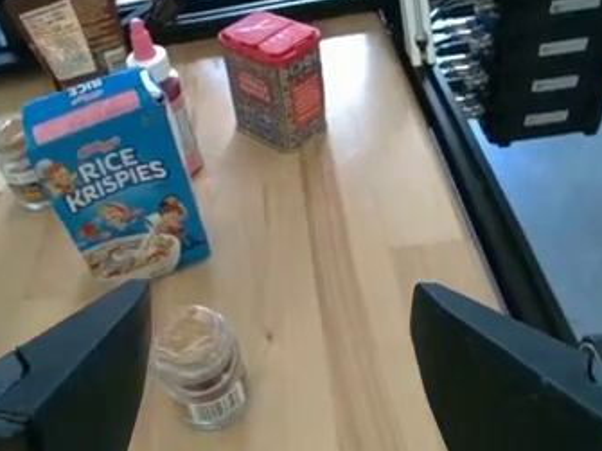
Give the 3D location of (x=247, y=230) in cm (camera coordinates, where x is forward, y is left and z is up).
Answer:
(39.0, 3.7, -0.3)

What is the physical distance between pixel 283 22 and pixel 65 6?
6.82 inches

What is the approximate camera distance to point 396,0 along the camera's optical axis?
531 millimetres

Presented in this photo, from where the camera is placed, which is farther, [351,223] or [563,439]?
[351,223]

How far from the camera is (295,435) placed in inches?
11.47

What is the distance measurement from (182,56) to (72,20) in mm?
136

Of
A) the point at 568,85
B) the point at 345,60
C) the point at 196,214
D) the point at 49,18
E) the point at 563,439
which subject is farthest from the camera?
the point at 568,85

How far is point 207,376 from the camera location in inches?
10.43

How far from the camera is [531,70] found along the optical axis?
0.630 metres

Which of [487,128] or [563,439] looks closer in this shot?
[563,439]

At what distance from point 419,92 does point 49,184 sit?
308 mm

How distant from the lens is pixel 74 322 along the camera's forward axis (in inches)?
3.26

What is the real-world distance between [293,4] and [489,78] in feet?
0.748

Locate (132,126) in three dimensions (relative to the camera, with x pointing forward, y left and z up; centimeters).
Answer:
(28.8, 8.7, 5.1)

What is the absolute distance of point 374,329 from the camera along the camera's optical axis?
0.330 m

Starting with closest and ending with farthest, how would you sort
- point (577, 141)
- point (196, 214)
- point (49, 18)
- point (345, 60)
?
point (196, 214)
point (49, 18)
point (345, 60)
point (577, 141)

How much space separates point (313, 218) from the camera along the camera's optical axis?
393mm

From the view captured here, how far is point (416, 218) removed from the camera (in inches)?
15.17

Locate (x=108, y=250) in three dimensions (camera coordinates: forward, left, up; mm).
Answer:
(333, 114, -15)

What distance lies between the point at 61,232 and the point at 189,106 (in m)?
0.162

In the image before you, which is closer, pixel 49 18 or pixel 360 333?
pixel 360 333

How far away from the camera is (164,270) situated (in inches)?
14.21

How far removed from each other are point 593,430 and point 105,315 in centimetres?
6.4
